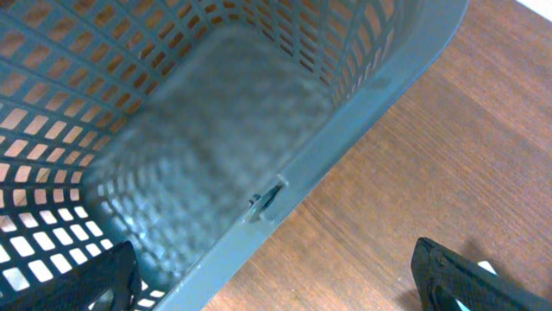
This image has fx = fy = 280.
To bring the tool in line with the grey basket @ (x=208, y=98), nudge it left.
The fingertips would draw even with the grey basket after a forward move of 33.4 centimetres.
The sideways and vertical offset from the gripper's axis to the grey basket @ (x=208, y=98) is 10.1 centimetres to the left and 3.3 centimetres down.
